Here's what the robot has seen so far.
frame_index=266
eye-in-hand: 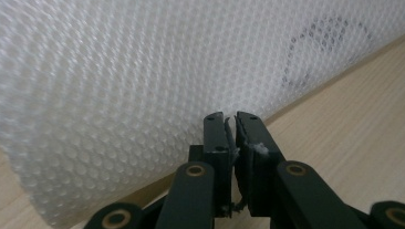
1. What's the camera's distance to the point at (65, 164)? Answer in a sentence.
The point at (65, 164) appears at a camera distance of 0.085 meters.
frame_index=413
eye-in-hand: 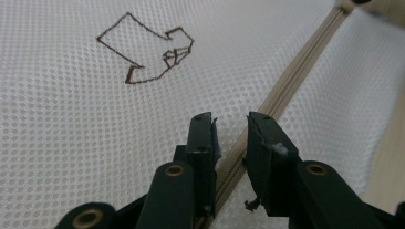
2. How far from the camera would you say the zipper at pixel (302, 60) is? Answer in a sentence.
The depth of the zipper at pixel (302, 60) is 0.172 meters.
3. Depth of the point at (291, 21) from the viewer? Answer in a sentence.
Seen from the camera, the point at (291, 21) lies at a depth of 0.206 meters.
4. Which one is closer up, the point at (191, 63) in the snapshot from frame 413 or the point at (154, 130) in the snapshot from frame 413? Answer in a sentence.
Checking the point at (191, 63) in the snapshot from frame 413 against the point at (154, 130) in the snapshot from frame 413, the one with less depth is the point at (154, 130) in the snapshot from frame 413.
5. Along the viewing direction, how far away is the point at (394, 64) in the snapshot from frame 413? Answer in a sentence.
Along the camera's viewing axis, the point at (394, 64) in the snapshot from frame 413 is 0.199 meters out.
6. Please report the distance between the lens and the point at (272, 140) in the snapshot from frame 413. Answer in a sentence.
The point at (272, 140) in the snapshot from frame 413 lies at roughly 0.077 meters from the camera.
